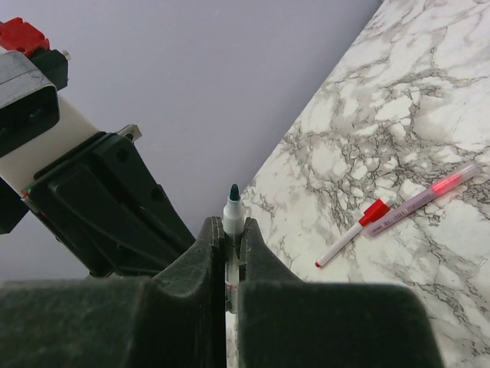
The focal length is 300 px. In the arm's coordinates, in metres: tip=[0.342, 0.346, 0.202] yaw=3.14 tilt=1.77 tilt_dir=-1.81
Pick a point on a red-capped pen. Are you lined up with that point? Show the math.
Red-capped pen: pixel (360, 226)
Going straight down, the gripper lands at: (437, 355)
Error right in the picture ≈ -0.005 m
Error up in the picture ≈ 0.139 m
Picture right, in the arm's axes = (cos(yaw), sin(yaw)) = (cos(3.14), sin(3.14)) = (-1.000, 0.002)
Picture up, in the arm's axes = (-sin(yaw), cos(yaw)) = (-0.002, -1.000)
Move = error right * picture right + error up * picture up = -0.005 * (-1.000, 0.002) + 0.139 * (-0.002, -1.000) = (0.005, -0.139) m
Target = tip + move = (0.342, 0.346) + (0.005, -0.139) = (0.347, 0.207) m
Distance to move = sqrt(0.005^2 + (-0.139)^2) = 0.139 m
Lined up (within 0.02 m)? 0.139 >= 0.02, so no
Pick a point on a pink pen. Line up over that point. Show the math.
Pink pen: pixel (429, 191)
Going straight down, the gripper lands at: (437, 355)
Error right in the picture ≈ 0.071 m (measured parallel to the ground, though from here the point appears left of the landing spot)
Error up in the picture ≈ 0.116 m
Picture right, in the arm's axes = (cos(yaw), sin(yaw)) = (cos(3.14), sin(3.14)) = (-1.000, 0.002)
Picture up, in the arm's axes = (-sin(yaw), cos(yaw)) = (-0.002, -1.000)
Move = error right * picture right + error up * picture up = 0.071 * (-1.000, 0.002) + 0.116 * (-0.002, -1.000) = (-0.071, -0.116) m
Target = tip + move = (0.342, 0.346) + (-0.071, -0.116) = (0.271, 0.230) m
Distance to move = sqrt((-0.071)^2 + (-0.116)^2) = 0.136 m
Lined up before the move (within 0.02 m)? 0.136 >= 0.02, so no
